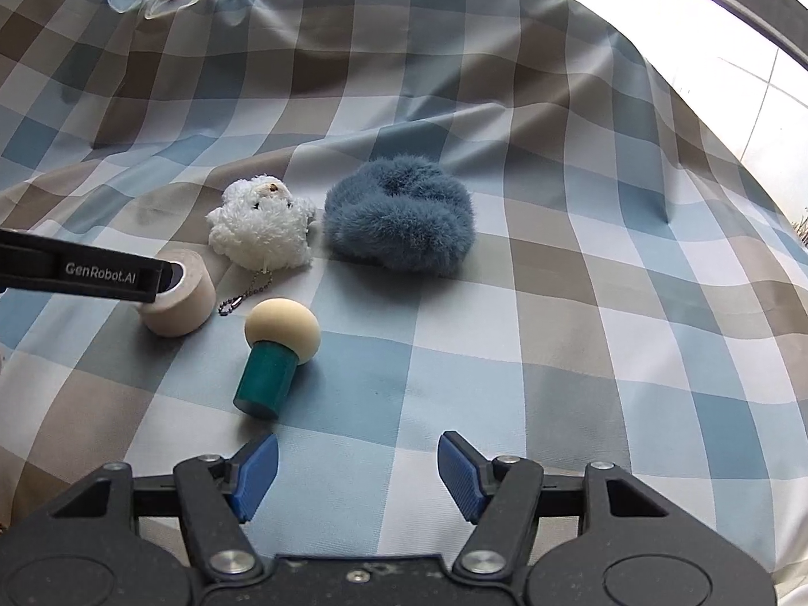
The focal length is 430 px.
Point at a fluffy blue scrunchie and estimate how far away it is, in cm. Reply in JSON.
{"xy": [401, 214], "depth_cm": 23.5}
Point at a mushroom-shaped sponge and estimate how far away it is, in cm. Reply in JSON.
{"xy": [280, 328], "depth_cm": 19.4}
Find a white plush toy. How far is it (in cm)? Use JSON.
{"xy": [261, 222], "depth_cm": 24.1}
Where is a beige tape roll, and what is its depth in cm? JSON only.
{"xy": [178, 310], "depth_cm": 21.0}
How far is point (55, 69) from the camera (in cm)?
37.8
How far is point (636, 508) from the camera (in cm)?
7.5
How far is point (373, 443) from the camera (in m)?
0.191
